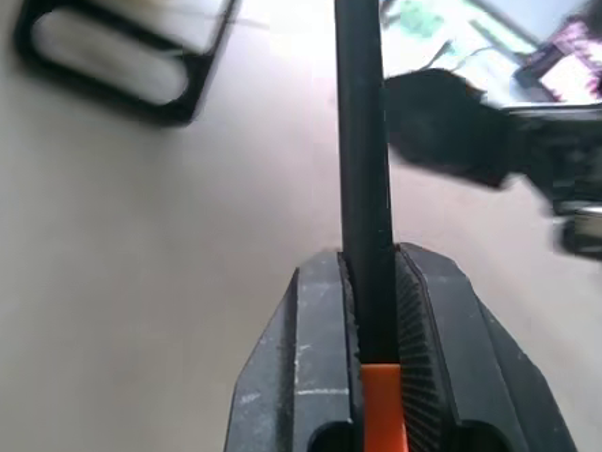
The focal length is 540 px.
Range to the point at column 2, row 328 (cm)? 14.1 centimetres
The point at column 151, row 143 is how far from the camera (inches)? 9.3 inches
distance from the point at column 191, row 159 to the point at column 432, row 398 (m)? 0.201 metres
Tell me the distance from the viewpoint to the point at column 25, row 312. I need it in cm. 14.8 centimetres
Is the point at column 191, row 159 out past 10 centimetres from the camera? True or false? True
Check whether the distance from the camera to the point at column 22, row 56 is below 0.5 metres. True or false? True
